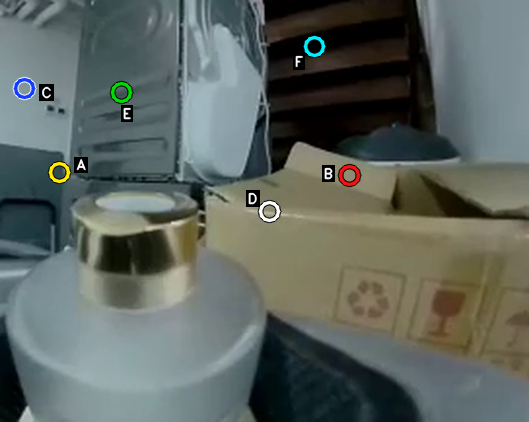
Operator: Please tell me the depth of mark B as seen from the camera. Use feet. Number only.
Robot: 2.5
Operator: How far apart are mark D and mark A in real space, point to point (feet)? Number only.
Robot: 7.5
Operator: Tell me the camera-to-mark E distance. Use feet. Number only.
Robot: 2.4
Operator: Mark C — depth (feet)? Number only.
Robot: 5.4
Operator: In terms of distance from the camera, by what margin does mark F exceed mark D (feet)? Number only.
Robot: 5.3
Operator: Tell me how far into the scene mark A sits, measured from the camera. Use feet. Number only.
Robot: 6.3
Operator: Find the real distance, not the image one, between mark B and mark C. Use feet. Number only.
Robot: 8.0
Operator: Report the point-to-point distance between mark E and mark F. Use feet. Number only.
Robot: 5.3
